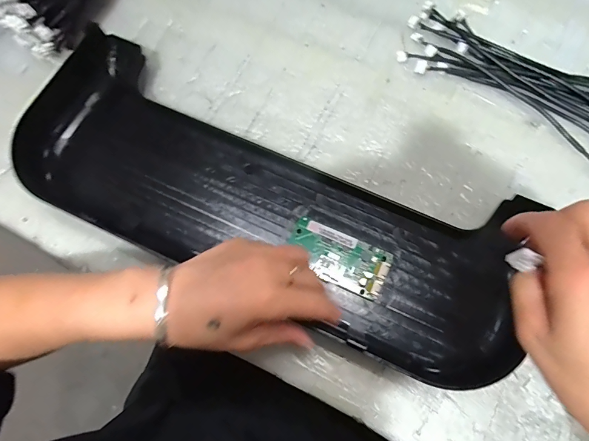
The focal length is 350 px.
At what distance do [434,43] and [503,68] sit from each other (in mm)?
80

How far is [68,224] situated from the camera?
36.3 cm

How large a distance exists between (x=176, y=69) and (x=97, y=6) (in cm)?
11.7

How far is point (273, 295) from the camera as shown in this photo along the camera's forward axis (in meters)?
0.220

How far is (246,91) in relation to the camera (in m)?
0.404

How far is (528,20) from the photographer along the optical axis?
41.6 centimetres

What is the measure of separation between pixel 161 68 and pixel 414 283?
358mm

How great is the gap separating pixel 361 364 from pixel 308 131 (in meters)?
0.239

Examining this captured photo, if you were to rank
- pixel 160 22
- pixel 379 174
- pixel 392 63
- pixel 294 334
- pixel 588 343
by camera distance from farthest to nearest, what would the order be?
1. pixel 160 22
2. pixel 392 63
3. pixel 379 174
4. pixel 294 334
5. pixel 588 343

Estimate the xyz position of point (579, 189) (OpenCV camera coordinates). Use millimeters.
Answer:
(284, -30, 338)

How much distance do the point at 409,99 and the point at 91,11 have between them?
1.199ft

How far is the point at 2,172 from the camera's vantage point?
15.12 inches

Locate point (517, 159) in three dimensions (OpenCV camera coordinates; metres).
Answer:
(0.230, -0.062, 0.355)

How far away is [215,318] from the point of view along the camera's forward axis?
0.223 metres

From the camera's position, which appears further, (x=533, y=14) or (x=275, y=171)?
(x=533, y=14)

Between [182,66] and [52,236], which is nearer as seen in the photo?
[52,236]

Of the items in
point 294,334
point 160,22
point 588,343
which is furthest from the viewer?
point 160,22

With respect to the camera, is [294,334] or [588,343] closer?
[588,343]

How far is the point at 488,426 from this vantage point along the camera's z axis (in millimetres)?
274

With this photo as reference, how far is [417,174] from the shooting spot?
357 millimetres

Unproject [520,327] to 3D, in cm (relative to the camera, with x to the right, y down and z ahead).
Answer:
(12.8, 6.1, 18.9)

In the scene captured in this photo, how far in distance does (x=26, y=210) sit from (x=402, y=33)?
17.42 inches

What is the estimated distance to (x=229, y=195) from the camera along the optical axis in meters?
0.358
